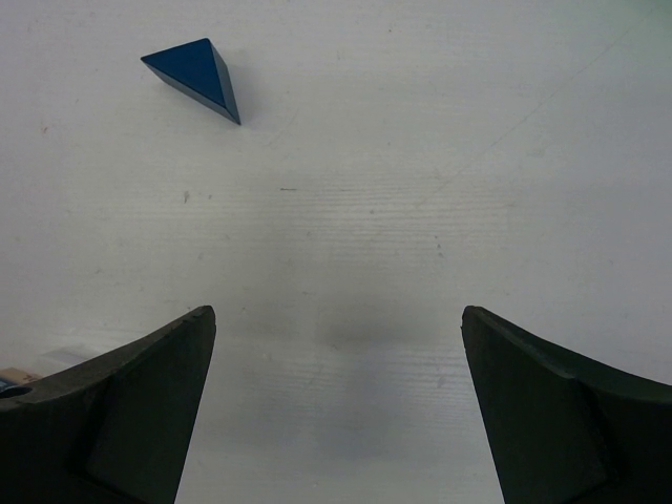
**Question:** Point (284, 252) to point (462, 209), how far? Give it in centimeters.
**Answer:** about 10.7cm

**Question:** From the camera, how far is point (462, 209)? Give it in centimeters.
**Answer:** about 23.9cm

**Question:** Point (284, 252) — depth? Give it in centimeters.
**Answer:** about 24.4cm

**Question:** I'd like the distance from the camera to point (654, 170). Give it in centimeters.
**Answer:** about 23.4cm

